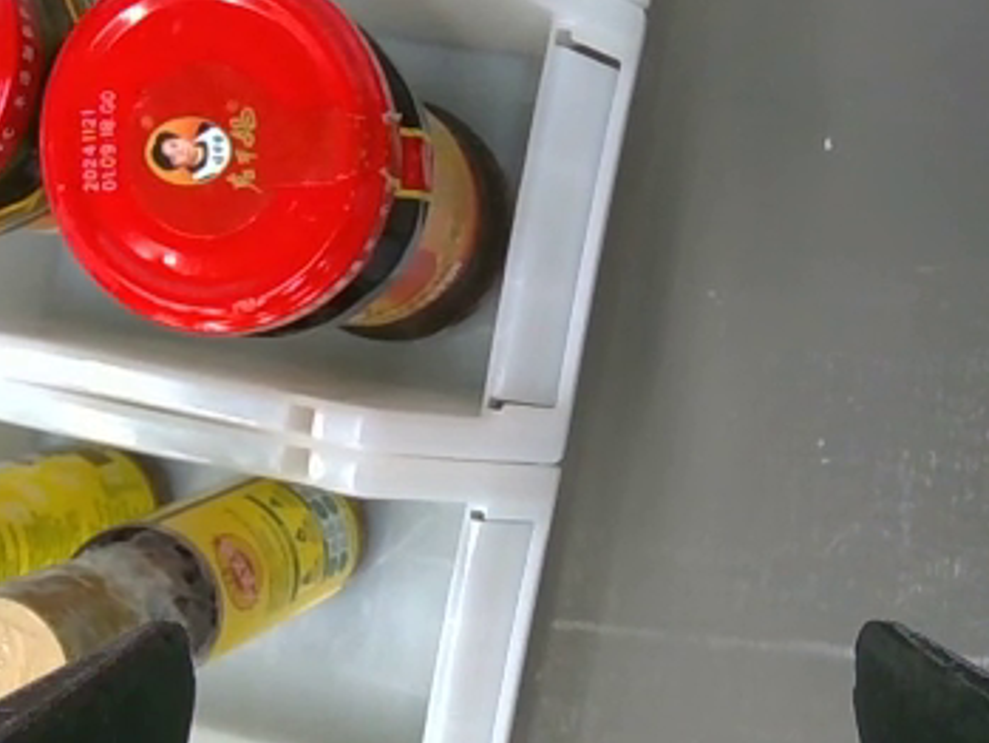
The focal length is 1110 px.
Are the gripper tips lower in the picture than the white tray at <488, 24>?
yes
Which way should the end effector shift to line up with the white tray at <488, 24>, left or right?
left
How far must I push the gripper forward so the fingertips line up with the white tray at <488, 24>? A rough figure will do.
20 cm
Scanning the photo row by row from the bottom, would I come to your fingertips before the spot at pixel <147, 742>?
no
